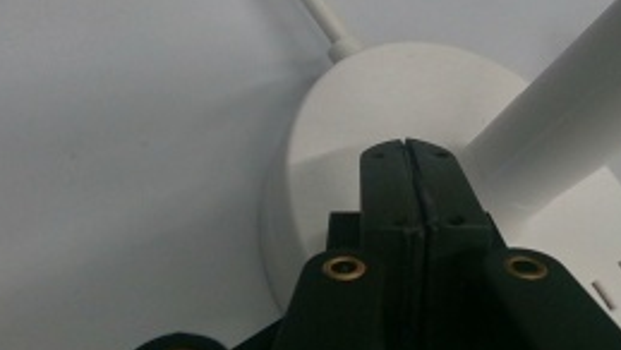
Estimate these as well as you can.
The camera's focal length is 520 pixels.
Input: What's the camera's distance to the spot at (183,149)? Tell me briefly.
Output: Depth: 14.6 centimetres.
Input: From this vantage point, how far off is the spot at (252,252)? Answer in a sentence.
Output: The depth is 13.8 centimetres.
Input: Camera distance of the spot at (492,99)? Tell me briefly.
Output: Close to 14.6 centimetres.
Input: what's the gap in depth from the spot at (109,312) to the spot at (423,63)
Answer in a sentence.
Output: My estimate is 2.2 centimetres.
